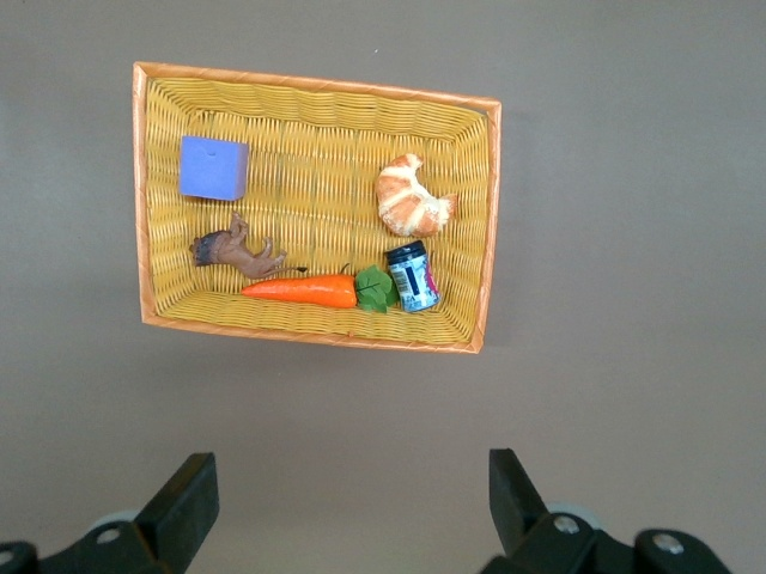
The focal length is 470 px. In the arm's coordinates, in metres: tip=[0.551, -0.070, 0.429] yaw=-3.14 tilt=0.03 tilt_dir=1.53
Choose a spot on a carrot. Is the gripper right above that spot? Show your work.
Carrot: pixel (323, 289)
Where the gripper would land: (373, 292)
Error right in the picture ≈ -0.060 m
Error up in the picture ≈ 0.003 m
Picture right, in the arm's axes = (cos(yaw), sin(yaw)) = (cos(-3.14), sin(-3.14)) = (-1.000, -0.002)
Picture up, in the arm's axes = (-sin(yaw), cos(yaw)) = (0.002, -1.000)
Move = error right × picture right + error up × picture up = -0.060 × (-1.000, -0.002) + 0.003 × (0.002, -1.000) = (0.060, -0.003) m
Target = tip + move = (0.551, -0.070) + (0.060, -0.003) = (0.611, -0.073) m
Distance to move = √(0.060² + (-0.003)²) = 0.060 m
Lined up (within 0.02 m)? 0.060 ≥ 0.02, so no
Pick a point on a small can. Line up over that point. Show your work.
Small can: pixel (408, 260)
Where the gripper would land: (373, 292)
Error right in the picture ≈ 0.041 m
Error up in the picture ≈ 0.038 m
Picture right, in the arm's axes = (cos(yaw), sin(yaw)) = (cos(-3.14), sin(-3.14)) = (-1.000, -0.002)
Picture up, in the arm's axes = (-sin(yaw), cos(yaw)) = (0.002, -1.000)
Move = error right × picture right + error up × picture up = 0.041 × (-1.000, -0.002) + 0.038 × (0.002, -1.000) = (-0.041, -0.038) m
Target = tip + move = (0.551, -0.070) + (-0.041, -0.038) = (0.510, -0.108) m
Distance to move = √((-0.041)² + (-0.038)²) = 0.056 m
Already lined up (within 0.02 m)? 0.056 ≥ 0.02, so no
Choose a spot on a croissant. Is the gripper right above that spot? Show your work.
Croissant: pixel (408, 209)
Where the gripper would land: (373, 292)
Error right in the picture ≈ 0.041 m
Error up in the picture ≈ 0.096 m
Picture right, in the arm's axes = (cos(yaw), sin(yaw)) = (cos(-3.14), sin(-3.14)) = (-1.000, -0.002)
Picture up, in the arm's axes = (-sin(yaw), cos(yaw)) = (0.002, -1.000)
Move = error right × picture right + error up × picture up = 0.041 × (-1.000, -0.002) + 0.096 × (0.002, -1.000) = (-0.041, -0.096) m
Target = tip + move = (0.551, -0.070) + (-0.041, -0.096) = (0.510, -0.166) m
Distance to move = √((-0.041)² + (-0.096)²) = 0.104 m
Lined up (within 0.02 m)? 0.104 ≥ 0.02, so no
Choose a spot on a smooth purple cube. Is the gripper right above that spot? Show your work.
Smooth purple cube: pixel (213, 164)
Where the gripper would land: (373, 292)
Error right in the picture ≈ -0.169 m
Error up in the picture ≈ 0.146 m
Picture right, in the arm's axes = (cos(yaw), sin(yaw)) = (cos(-3.14), sin(-3.14)) = (-1.000, -0.002)
Picture up, in the arm's axes = (-sin(yaw), cos(yaw)) = (0.002, -1.000)
Move = error right × picture right + error up × picture up = -0.169 × (-1.000, -0.002) + 0.146 × (0.002, -1.000) = (0.169, -0.146) m
Target = tip + move = (0.551, -0.070) + (0.169, -0.146) = (0.720, -0.216) m
Distance to move = √(0.169² + (-0.146)²) = 0.223 m
Lined up (within 0.02 m)? 0.223 ≥ 0.02, so no
